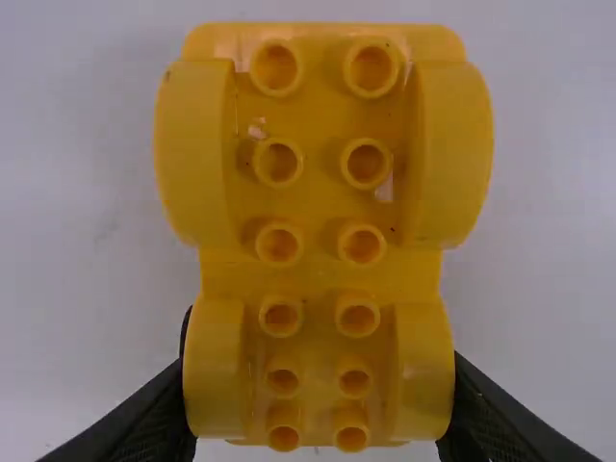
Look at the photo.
The distance between the camera and the spot at <221, 62> comes out to 6.6 cm.
The distance between the camera and the spot at <445, 187> comes out to 6.5 cm.
Checking the yellow chassis near <320, 274> against the spot at <90, 406>, the one with less depth is the yellow chassis near <320, 274>.
The spot at <239, 346> and the yellow chassis near <320, 274> are 2.2 cm apart.
Depth-wise, of the spot at <239, 346> and the spot at <317, 14>, the nearer is the spot at <239, 346>.
The distance between the lens and the spot at <101, 294> is 12.3 cm.
The spot at <250, 397> has a depth from the camera of 8.4 cm.
